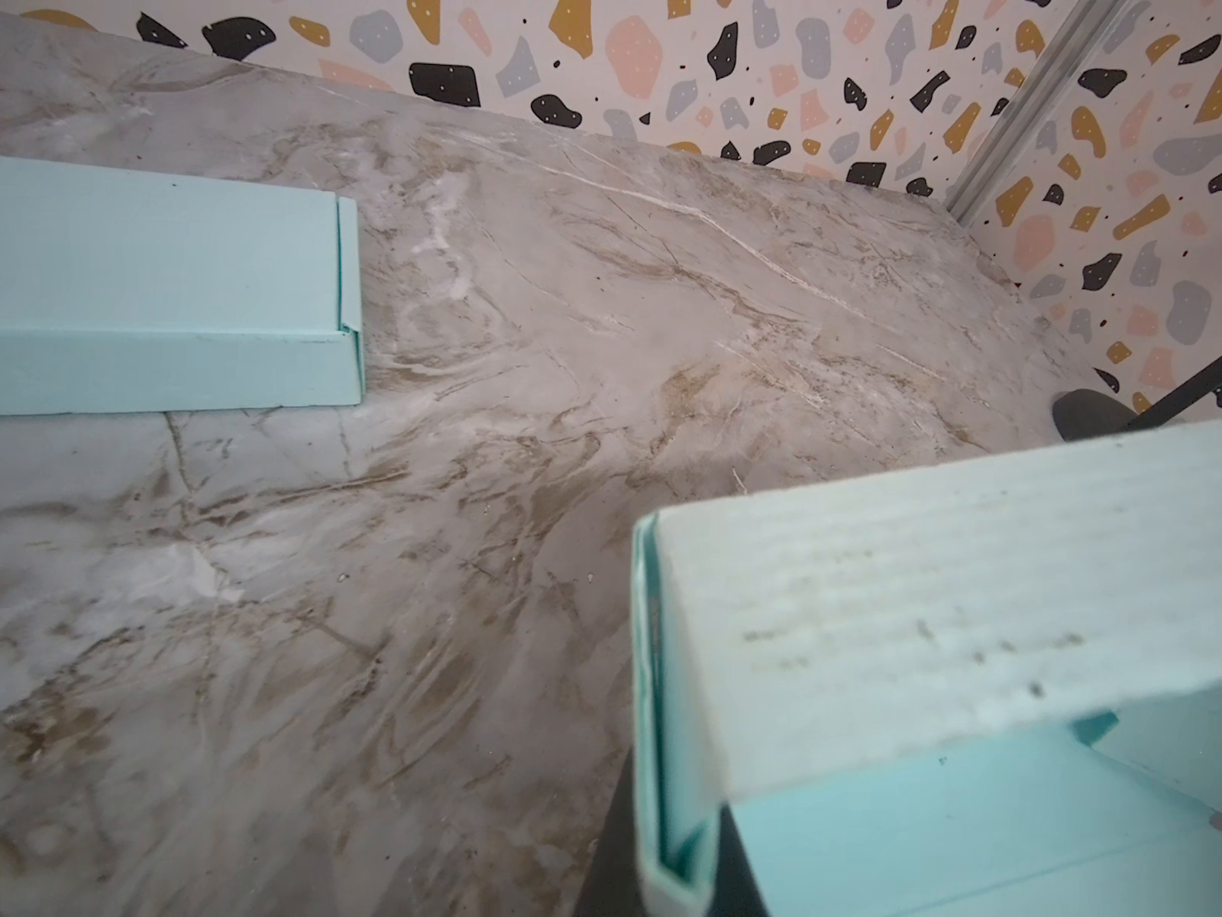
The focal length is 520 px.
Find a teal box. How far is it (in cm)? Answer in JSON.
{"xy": [138, 291], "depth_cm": 20.9}
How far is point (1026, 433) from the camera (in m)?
0.439
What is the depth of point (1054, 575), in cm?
7.0
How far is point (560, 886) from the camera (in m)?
0.180
